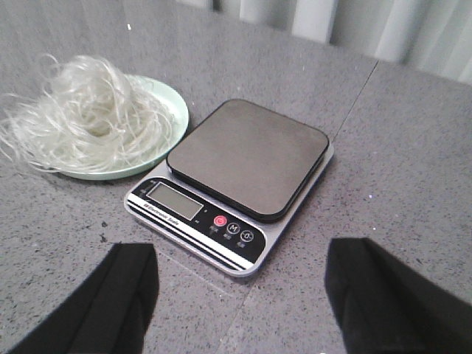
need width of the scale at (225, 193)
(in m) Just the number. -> 0.144
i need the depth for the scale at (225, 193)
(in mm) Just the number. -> 349
